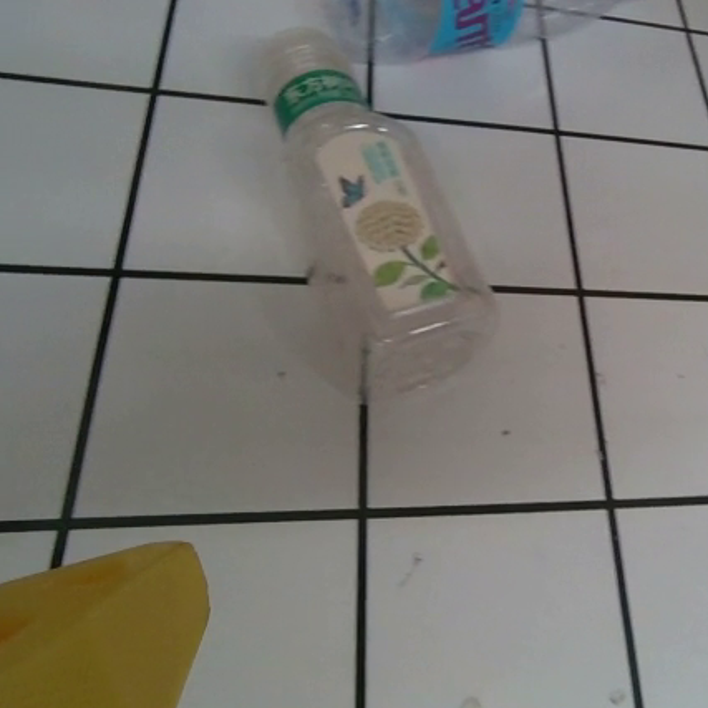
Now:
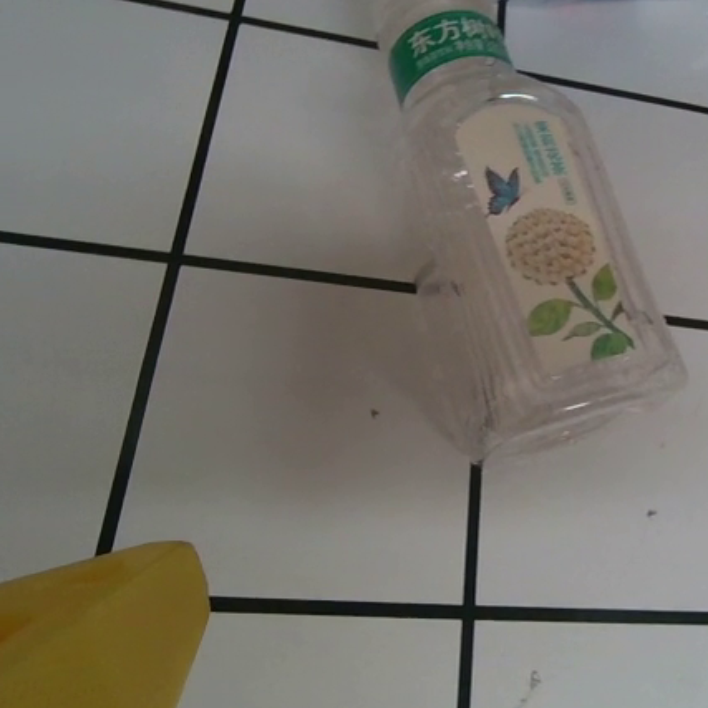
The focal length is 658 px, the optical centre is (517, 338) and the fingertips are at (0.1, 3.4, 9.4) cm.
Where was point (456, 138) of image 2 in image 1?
[317, 158]
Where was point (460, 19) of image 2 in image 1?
[321, 76]
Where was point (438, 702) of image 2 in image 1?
[341, 579]
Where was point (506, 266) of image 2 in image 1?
[356, 241]
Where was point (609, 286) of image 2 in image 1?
[433, 249]
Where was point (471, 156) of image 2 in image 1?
[328, 169]
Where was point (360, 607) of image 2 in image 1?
[275, 515]
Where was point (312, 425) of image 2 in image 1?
[232, 387]
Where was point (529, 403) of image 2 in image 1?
[377, 335]
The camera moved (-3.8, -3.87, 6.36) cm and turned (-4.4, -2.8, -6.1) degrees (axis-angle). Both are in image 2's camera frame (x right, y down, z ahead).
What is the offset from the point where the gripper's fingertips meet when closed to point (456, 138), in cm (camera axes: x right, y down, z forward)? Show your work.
In image 1: (317, 158)
Lens distortion: small
Without the rotation = (317, 158) rotated by (4.4, 2.8, 6.1) degrees = (370, 86)
Parallax in x = 370 - 456 = -86 px
Pixels from centre = 370 - 517 = -147 px
Depth = (focal length * move right - pixels from centre * move ahead) / parallax = (658 * (-3.8) - (-147) * 6.36) / (-86) = (-2500.4 - (-934.92)) / (-86) = -1565.48 / (-86) = 18.2 cm
Right of the camera = (x - centre x) * depth / focal length = (456 - 517) * 18.2 / 658 = -1.7 cm
Down from the camera = (y - centre y) * depth / focal length = (138 - 338) * 18.2 / 658 = -5.5 cm
Offset = (right, down, depth) - fingertips = (-1.7, -5.5, 18.2) - (0.1, 3.4, 9.4) = (-1.8, -8.9, 8.8) cm
Is that point where the fingertips would close? no
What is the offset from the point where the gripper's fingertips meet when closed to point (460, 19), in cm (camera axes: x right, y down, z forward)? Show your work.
In image 1: (321, 76)
Lens distortion: small
Without the rotation = (321, 76) rotated by (4.4, 2.8, 6.1) degrees = (381, 1)
Parallax in x = 381 - 460 = -79 px
Pixels from centre = 381 - 517 = -136 px
Depth = (focal length * move right - pixels from centre * move ahead) / parallax = (658 * (-3.8) - (-136) * 6.36) / (-79) = (-2500.4 - (-864.96)) / (-79) = -1635.44 / (-79) = 20.7 cm
Right of the camera = (x - centre x) * depth / focal length = (460 - 517) * 20.7 / 658 = -1.8 cm
Down from the camera = (y - centre y) * depth / focal length = (19 - 338) * 20.7 / 658 = -10.0 cm
Offset = (right, down, depth) - fingertips = (-1.8, -10.0, 20.7) - (0.1, 3.4, 9.4) = (-1.9, -13.4, 11.3) cm
Is that point where the fingertips would close? no
